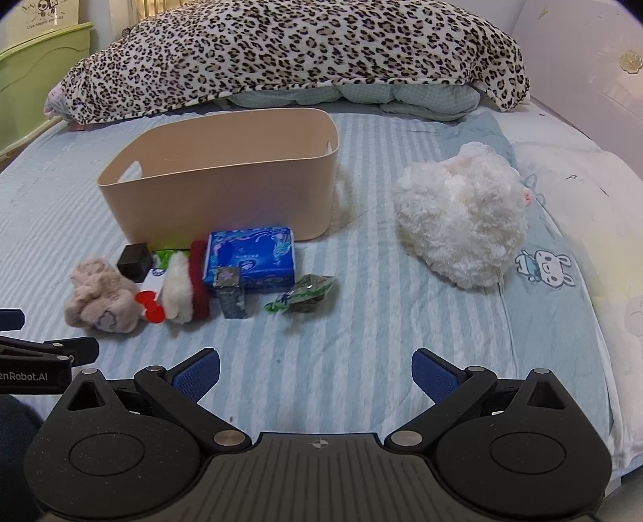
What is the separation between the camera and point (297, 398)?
9.87 inches

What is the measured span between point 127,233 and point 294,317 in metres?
0.24

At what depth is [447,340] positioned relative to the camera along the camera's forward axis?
28.4 centimetres

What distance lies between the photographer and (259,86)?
64.4 centimetres

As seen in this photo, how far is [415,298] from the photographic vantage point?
31.9cm

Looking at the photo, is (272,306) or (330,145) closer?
(272,306)

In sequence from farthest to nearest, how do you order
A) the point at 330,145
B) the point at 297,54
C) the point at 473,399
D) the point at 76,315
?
the point at 297,54
the point at 330,145
the point at 76,315
the point at 473,399

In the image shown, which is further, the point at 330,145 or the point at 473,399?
the point at 330,145

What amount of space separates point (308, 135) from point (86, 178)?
1.646 ft

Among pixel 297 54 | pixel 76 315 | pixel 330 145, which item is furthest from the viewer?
pixel 297 54

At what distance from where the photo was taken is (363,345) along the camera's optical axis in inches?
11.13

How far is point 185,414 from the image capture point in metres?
0.07

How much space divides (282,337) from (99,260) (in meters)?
0.22

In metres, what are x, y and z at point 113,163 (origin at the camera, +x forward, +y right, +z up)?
(0.316, -0.281, 0.162)

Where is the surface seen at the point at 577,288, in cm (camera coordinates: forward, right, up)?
(31.7, 37.4, -0.9)

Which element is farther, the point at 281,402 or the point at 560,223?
the point at 560,223

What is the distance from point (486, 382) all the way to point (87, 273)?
351 millimetres

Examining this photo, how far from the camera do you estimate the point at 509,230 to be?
0.833ft

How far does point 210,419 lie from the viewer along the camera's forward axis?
2.51 inches

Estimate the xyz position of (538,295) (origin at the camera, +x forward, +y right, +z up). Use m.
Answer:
(0.318, 0.286, -0.018)

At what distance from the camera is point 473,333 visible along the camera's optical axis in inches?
11.36

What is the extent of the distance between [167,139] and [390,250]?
0.39m

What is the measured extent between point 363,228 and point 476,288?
0.537 feet
